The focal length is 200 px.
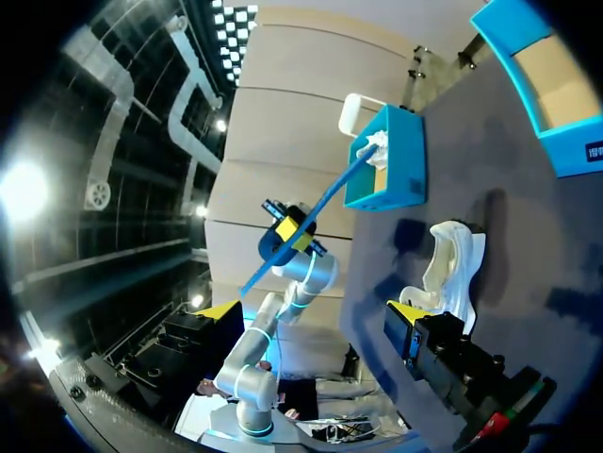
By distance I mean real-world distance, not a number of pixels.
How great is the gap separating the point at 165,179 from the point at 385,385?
5.341 meters

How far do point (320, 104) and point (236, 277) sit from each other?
6.665 feet

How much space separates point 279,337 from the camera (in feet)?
6.708

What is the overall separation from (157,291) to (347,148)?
5.385 metres

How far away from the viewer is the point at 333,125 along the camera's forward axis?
1.832 m

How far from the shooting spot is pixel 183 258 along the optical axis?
4.828 meters

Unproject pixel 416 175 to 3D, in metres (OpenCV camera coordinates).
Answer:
(0.297, -0.166, 0.508)

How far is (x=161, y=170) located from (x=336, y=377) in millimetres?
5357

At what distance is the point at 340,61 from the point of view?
1.490m

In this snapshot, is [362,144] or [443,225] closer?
[443,225]

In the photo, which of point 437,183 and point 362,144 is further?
point 362,144

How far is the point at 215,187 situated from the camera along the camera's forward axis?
1.736 m

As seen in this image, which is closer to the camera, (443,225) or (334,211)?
(443,225)

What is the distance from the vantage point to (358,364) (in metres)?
2.123

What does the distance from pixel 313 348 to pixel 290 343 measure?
0.299 m

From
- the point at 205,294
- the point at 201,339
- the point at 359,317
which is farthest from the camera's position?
the point at 205,294

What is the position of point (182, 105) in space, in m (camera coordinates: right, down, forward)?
(-3.088, -2.948, 3.137)

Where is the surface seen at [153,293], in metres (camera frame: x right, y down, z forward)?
(-4.101, 1.543, 3.610)

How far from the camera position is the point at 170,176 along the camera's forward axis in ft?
12.579

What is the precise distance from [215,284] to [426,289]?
221.0 centimetres

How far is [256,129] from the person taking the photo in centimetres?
177.0

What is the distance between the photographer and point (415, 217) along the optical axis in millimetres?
563

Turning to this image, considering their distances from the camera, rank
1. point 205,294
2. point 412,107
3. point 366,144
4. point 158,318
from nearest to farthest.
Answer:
point 366,144, point 412,107, point 158,318, point 205,294
